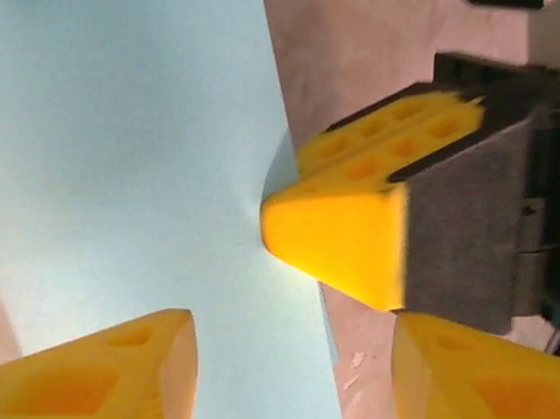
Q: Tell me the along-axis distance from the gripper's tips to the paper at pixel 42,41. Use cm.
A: Approx. 7 centimeters.
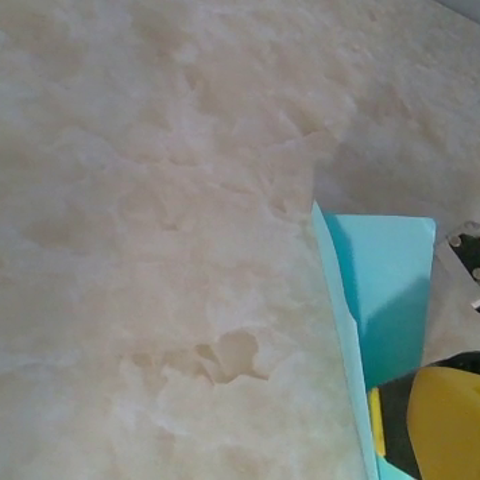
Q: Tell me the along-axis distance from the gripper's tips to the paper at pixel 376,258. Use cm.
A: Approx. 19 centimeters.
